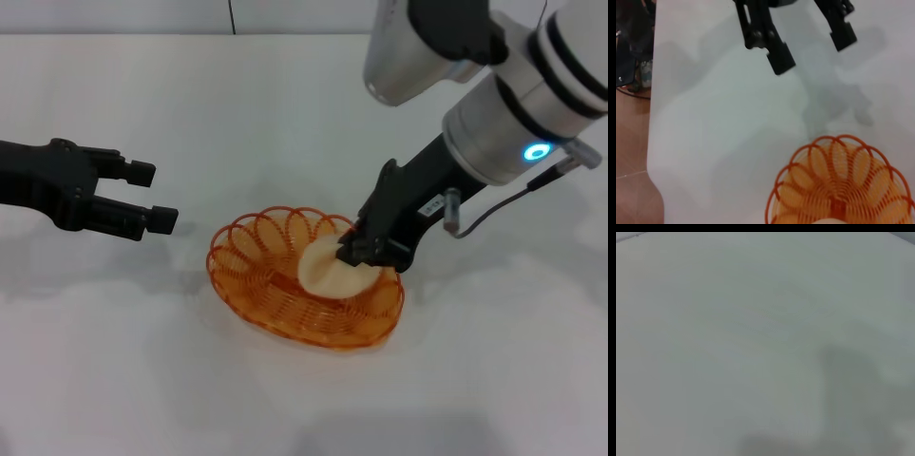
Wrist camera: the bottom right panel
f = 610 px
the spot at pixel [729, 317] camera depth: 0.598 meters
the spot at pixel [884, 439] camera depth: 0.518 meters
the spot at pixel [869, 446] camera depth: 0.504 meters
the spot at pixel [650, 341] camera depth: 0.526 meters
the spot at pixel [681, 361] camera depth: 0.517 meters
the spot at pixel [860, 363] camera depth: 0.605 meters
